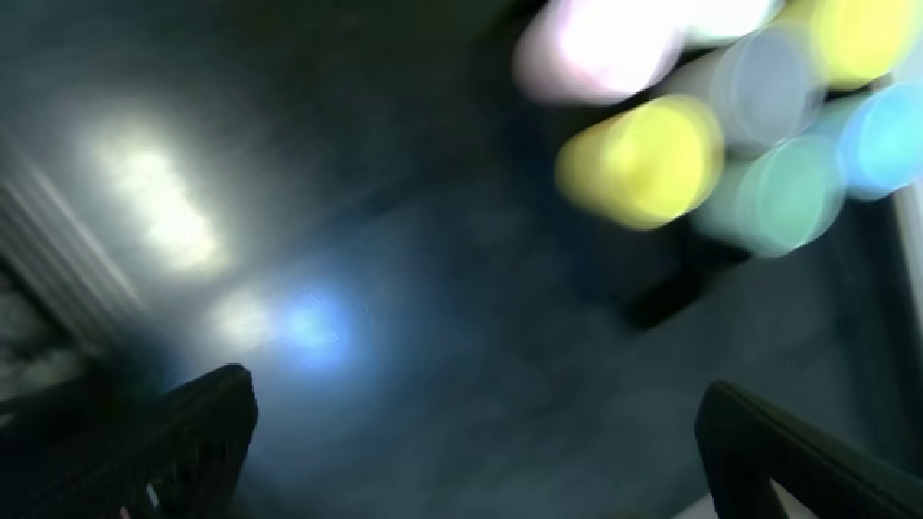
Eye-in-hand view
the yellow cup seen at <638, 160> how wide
About 73 mm, judging by the image.
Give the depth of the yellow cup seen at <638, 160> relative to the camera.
Estimated at 281 mm.
